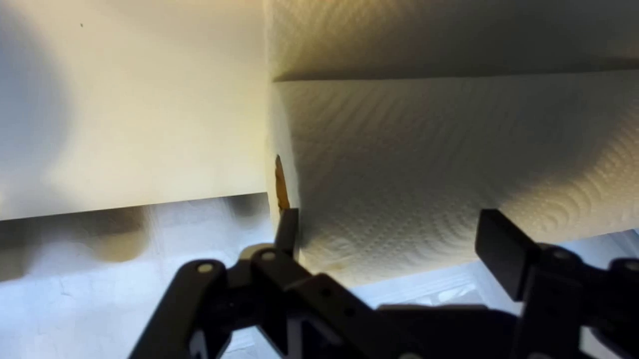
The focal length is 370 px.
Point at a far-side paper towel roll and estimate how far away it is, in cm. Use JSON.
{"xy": [407, 152], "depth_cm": 16.8}
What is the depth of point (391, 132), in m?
0.171
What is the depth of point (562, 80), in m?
0.223
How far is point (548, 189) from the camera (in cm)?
18.8
